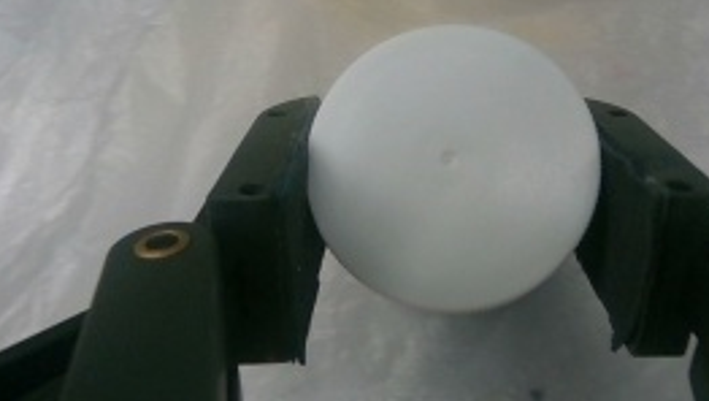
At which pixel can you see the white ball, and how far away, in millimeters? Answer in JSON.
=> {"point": [453, 169], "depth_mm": 81}
